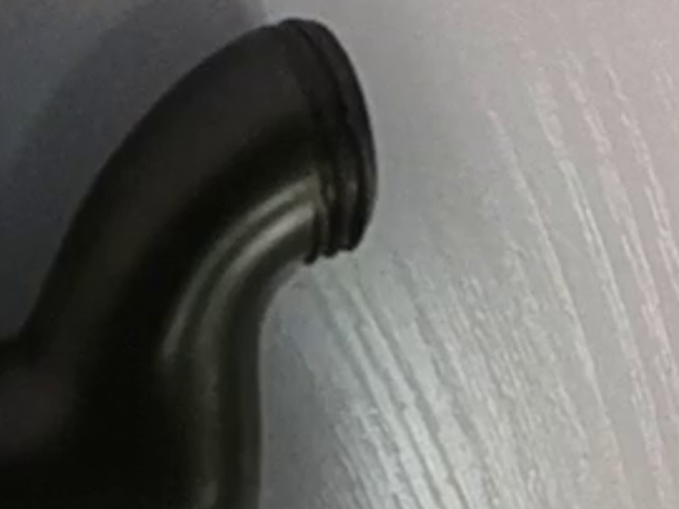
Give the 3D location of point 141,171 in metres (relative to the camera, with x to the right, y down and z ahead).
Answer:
(-0.015, -0.006, 0.064)

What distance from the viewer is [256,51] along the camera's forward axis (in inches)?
2.60

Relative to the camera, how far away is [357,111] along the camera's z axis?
0.217ft

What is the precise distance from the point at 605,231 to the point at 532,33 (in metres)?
0.022

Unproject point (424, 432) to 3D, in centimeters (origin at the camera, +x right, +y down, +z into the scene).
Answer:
(0.9, 1.8, 8.8)

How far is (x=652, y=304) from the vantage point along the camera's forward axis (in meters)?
0.091

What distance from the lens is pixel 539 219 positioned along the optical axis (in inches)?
3.40

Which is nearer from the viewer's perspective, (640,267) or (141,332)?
(141,332)

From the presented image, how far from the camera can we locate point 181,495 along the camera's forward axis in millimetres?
63

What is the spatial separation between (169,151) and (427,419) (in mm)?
41

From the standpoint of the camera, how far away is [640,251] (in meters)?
0.090

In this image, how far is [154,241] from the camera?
6.2 cm

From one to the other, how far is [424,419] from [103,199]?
0.138 ft

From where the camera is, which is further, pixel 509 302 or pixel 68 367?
pixel 509 302

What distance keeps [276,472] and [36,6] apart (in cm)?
5.2

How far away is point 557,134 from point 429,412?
0.102 feet

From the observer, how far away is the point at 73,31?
74 mm

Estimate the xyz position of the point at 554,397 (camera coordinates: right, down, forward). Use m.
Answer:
(0.024, 0.015, 0.091)

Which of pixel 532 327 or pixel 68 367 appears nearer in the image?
pixel 68 367

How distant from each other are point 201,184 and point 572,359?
4.8 cm

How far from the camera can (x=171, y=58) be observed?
2.99 inches
